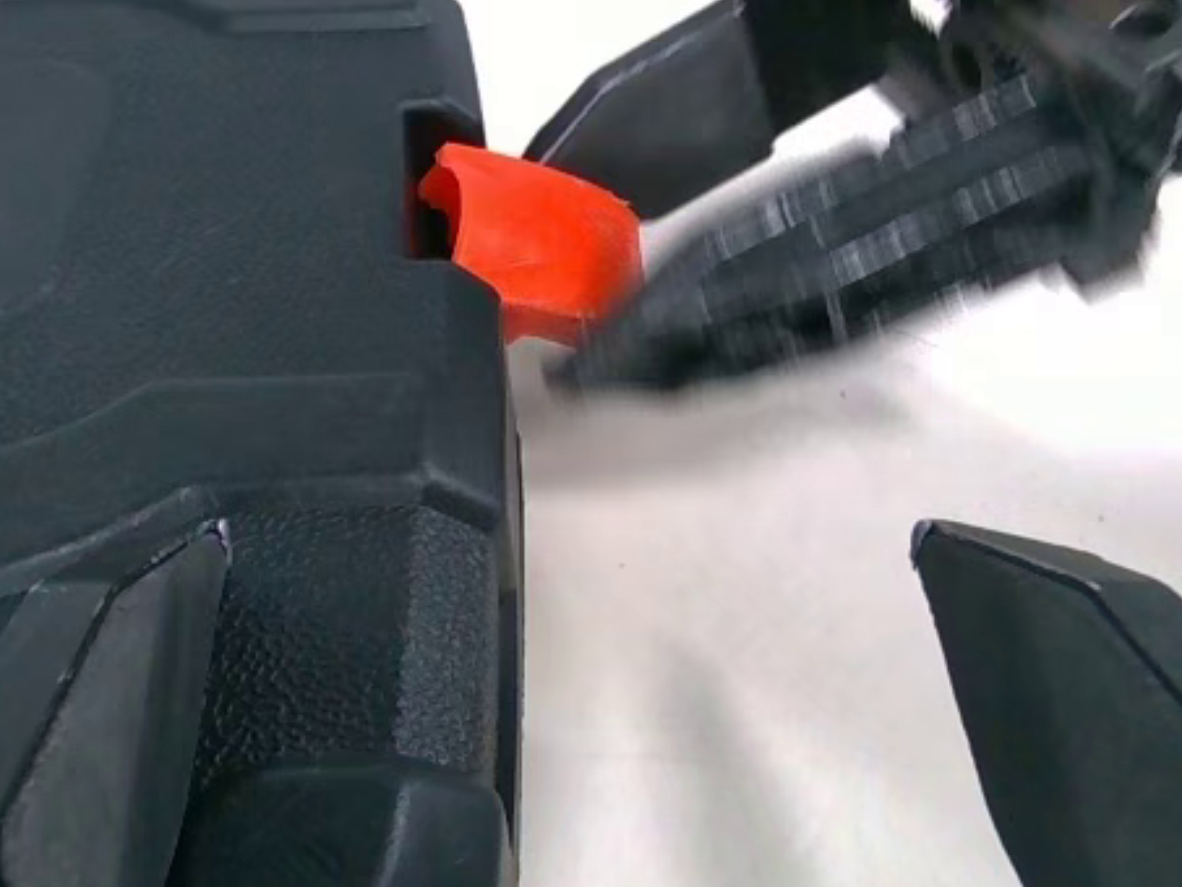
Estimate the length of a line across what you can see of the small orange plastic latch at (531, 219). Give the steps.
True span ≈ 3.0 cm
Edge pixels: (484, 150), (598, 316)
Span in pixels = √((598 - 484)² + (316 - 150)²) = 201 px
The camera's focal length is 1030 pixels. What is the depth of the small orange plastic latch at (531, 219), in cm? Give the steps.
Distance from the camera = focal length × true span / span in pixels = 1030 × 3.0 / 201 = 15.4 cm
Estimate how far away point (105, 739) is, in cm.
7.2
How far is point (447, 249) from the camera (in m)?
0.148
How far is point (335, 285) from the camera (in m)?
0.130
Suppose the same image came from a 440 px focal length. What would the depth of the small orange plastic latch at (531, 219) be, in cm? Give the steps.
Distance from the camera = focal length × true span / span in pixels = 440 × 3.0 / 201 = 6.6 cm
